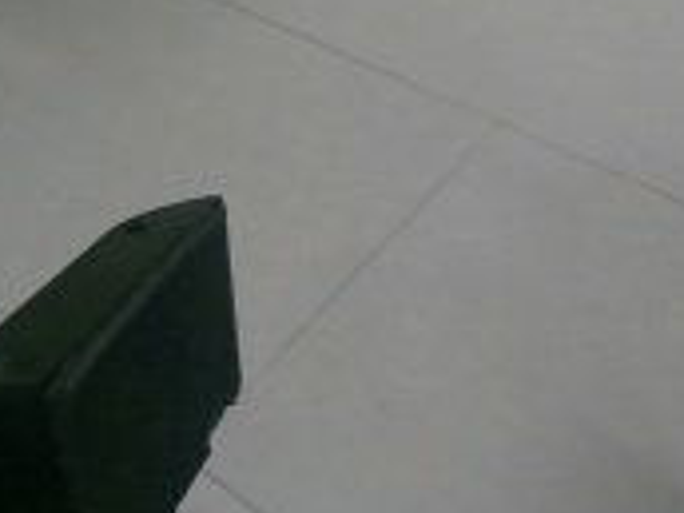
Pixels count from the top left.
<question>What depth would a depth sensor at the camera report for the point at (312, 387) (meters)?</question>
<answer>0.156</answer>
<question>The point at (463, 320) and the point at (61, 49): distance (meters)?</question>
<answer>0.134</answer>
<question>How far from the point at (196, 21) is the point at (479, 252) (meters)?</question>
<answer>0.107</answer>
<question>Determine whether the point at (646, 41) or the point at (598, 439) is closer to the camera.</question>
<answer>point at (598, 439)</answer>
